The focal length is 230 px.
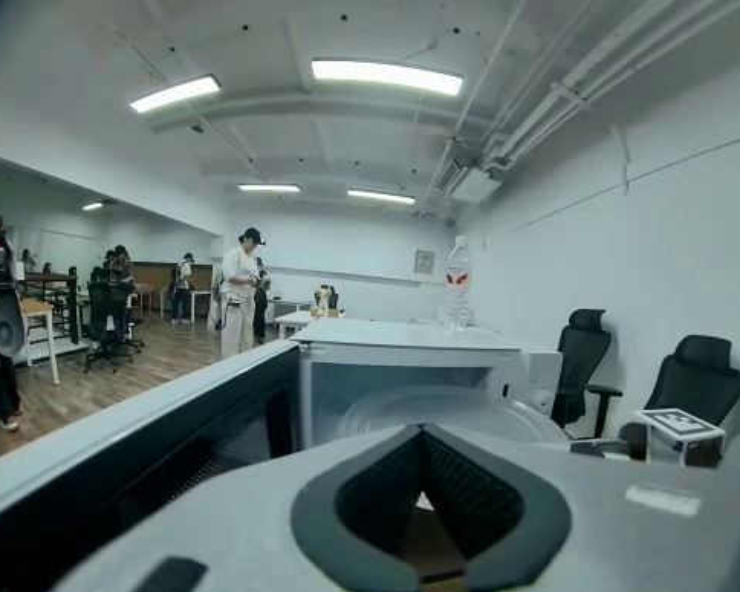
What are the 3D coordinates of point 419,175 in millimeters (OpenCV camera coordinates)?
(905, -2385, 4206)

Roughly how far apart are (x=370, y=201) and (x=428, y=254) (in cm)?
186.1

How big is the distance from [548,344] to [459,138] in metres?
2.456

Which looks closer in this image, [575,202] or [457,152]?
[575,202]

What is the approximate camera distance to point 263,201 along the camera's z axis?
17.750 feet

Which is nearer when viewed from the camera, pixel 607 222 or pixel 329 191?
pixel 607 222

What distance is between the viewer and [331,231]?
543.3 centimetres

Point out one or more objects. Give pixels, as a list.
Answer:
- plate [445, 415]

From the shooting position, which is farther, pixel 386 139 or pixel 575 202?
pixel 386 139

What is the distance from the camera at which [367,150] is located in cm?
371.1

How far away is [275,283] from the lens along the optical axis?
5.483m

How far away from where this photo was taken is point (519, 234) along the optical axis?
8.658 ft

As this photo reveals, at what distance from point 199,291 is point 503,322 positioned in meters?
6.613

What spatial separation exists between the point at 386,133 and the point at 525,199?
226.3 centimetres

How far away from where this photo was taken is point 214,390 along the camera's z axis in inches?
5.70

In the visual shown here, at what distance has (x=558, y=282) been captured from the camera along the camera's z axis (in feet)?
6.019

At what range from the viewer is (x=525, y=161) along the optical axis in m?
2.520

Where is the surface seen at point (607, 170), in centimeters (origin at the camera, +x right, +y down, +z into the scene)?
(193.1, -113.8, 120.8)
